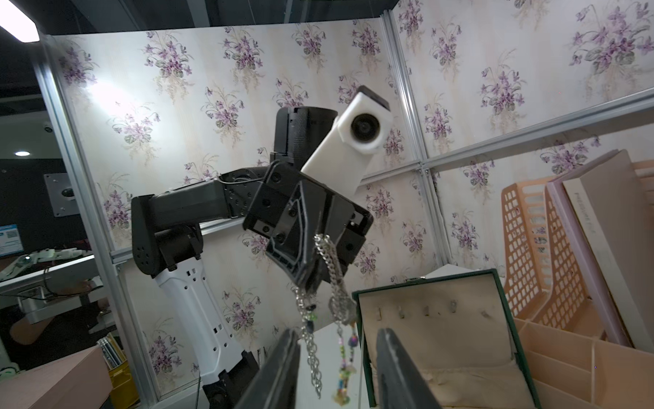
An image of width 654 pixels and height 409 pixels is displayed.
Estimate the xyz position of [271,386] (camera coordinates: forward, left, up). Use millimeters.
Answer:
(68, 15, -47)

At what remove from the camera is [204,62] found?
0.748 m

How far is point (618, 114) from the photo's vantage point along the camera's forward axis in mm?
427

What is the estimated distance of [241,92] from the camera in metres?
0.775

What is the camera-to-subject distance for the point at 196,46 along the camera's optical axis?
2.440ft

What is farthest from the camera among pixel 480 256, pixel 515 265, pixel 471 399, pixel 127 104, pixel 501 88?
pixel 480 256

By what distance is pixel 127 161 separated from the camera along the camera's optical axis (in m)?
0.683

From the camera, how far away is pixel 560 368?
34.2 centimetres

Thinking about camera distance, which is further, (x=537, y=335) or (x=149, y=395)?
(x=149, y=395)

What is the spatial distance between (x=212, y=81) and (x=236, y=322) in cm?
68.9

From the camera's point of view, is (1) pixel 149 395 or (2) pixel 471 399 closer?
(2) pixel 471 399

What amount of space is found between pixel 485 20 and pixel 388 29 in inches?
15.20

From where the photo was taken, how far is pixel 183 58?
2.401 ft

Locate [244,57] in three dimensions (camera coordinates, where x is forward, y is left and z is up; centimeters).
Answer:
(78.3, 26.3, 43.9)

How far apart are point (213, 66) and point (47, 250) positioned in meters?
0.653

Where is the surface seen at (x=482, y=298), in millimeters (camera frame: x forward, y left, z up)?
(356, -232, -131)

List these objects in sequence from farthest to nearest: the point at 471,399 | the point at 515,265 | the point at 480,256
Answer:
the point at 480,256 > the point at 515,265 > the point at 471,399

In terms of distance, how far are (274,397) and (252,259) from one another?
738 mm

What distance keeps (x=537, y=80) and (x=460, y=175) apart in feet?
1.058

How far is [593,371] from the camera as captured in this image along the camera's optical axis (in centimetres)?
31.5

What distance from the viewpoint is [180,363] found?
2.266ft

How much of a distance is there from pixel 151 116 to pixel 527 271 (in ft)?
3.444

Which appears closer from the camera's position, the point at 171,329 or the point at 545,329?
the point at 545,329
